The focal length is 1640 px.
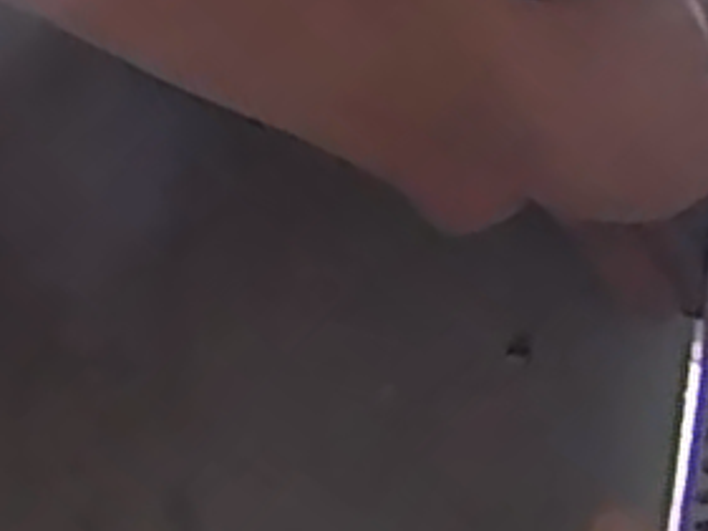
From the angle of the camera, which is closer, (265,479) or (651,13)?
(651,13)

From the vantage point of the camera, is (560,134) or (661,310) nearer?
(560,134)

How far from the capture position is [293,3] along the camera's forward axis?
0.380m

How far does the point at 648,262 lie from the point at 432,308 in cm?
6.7

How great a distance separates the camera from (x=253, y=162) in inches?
18.57

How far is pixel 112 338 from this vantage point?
48.9cm

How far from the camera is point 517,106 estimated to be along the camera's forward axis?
1.310 feet

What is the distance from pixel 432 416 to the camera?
50.8 cm

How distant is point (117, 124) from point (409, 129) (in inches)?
4.00

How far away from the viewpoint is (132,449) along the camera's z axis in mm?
500

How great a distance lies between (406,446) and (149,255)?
100 mm

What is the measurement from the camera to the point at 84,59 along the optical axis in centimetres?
45.6

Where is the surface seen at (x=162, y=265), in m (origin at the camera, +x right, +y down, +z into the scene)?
(-0.055, 0.000, 0.484)

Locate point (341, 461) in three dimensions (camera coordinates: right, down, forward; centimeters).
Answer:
(-0.4, 6.1, 51.1)

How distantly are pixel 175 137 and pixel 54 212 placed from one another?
41mm

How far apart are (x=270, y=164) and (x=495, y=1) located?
0.348ft

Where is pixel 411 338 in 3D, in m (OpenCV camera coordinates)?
(0.018, 0.022, 0.498)

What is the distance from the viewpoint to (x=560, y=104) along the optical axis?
1.316 feet

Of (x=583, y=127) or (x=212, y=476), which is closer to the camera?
(x=583, y=127)

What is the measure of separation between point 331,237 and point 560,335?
0.252 ft

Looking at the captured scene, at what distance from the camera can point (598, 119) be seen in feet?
1.333
